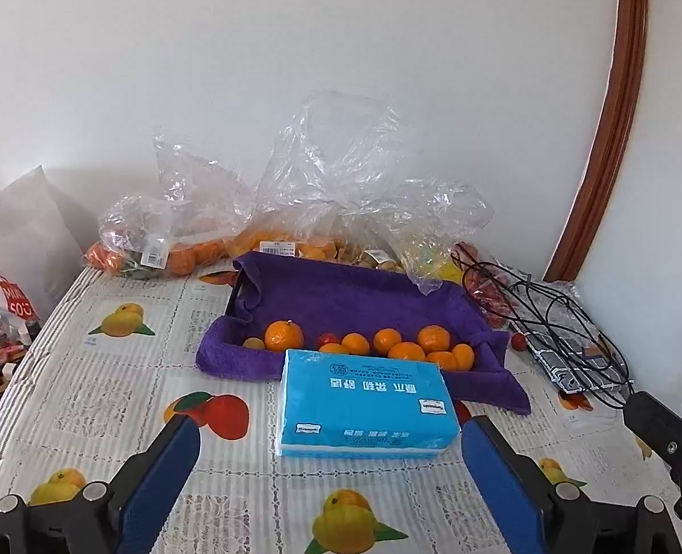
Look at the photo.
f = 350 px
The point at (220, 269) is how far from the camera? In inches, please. 20.3
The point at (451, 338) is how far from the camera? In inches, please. 18.3
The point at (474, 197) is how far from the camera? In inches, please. 16.0
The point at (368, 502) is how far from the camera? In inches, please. 9.8
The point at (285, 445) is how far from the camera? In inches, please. 10.2
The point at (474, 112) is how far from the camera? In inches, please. 22.3
